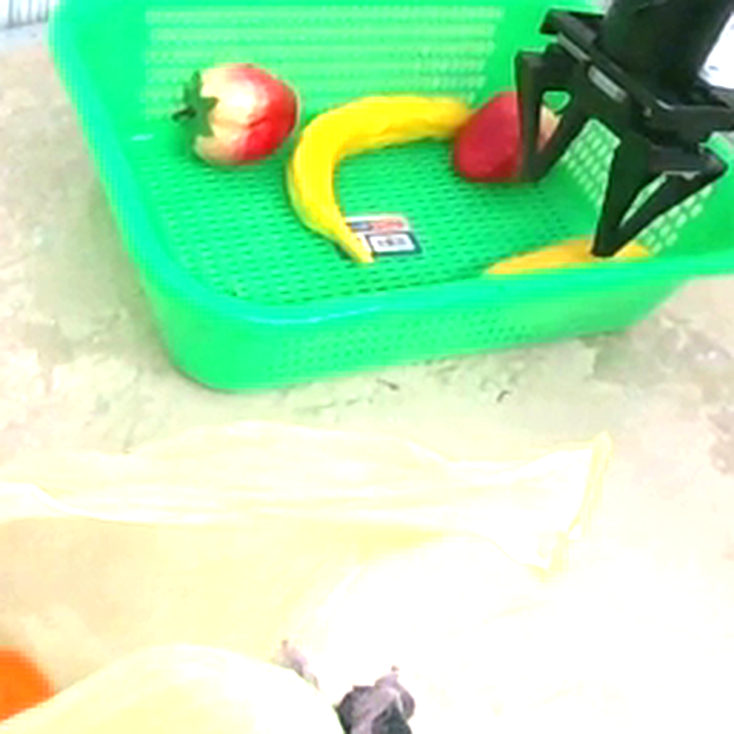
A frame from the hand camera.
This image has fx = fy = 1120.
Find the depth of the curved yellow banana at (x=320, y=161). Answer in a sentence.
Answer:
It's about 66.0 centimetres away.
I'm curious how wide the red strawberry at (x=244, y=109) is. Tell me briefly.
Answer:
Around 5.8 centimetres across.
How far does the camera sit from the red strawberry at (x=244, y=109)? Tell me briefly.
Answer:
Depth: 64.1 centimetres.
